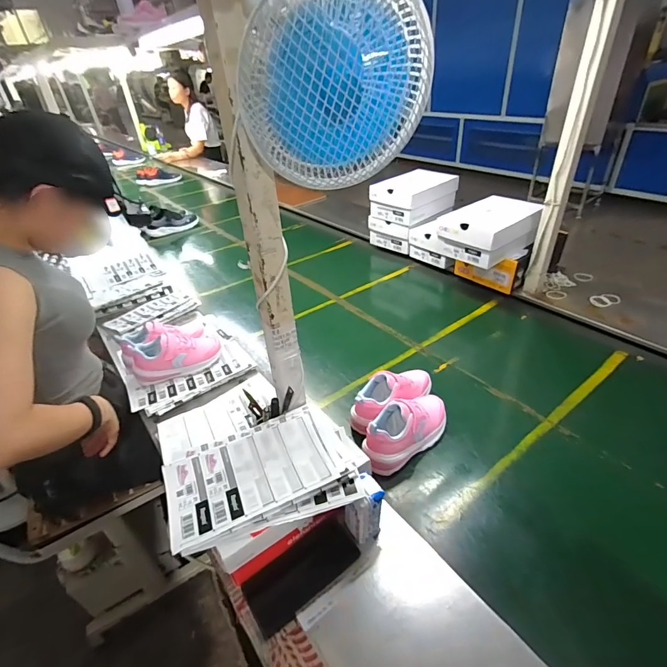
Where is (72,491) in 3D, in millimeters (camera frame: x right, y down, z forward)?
(-581, 352, 857)

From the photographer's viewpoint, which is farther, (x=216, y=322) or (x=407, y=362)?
(x=216, y=322)

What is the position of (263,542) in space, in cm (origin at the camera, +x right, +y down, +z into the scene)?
(-9.3, 28.1, 51.7)

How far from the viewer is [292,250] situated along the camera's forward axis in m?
1.974

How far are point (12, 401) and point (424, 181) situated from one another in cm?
135.1

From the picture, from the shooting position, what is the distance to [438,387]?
907 millimetres

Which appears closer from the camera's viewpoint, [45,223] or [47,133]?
[47,133]

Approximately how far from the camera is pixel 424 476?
70.7cm

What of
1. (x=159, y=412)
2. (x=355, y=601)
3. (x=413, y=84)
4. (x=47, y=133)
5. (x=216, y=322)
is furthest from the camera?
(x=216, y=322)

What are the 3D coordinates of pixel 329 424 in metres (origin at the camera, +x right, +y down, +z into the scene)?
(-0.007, 0.154, 0.654)

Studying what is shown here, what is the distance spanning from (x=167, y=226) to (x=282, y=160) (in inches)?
61.17

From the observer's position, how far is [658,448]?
805mm

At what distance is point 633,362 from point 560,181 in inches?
19.43

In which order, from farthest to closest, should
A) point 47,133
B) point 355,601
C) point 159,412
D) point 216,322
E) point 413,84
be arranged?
point 216,322 → point 159,412 → point 47,133 → point 355,601 → point 413,84

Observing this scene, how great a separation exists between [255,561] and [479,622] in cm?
30.8

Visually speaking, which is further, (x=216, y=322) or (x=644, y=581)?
(x=216, y=322)

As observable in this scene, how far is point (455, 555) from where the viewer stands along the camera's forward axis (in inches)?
23.45

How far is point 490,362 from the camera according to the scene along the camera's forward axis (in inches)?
46.53

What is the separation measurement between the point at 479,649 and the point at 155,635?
43.19 inches

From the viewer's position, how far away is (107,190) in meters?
0.751

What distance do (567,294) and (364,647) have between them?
109.0 cm

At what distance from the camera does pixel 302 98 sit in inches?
17.93

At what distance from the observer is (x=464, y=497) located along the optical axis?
2.177 ft
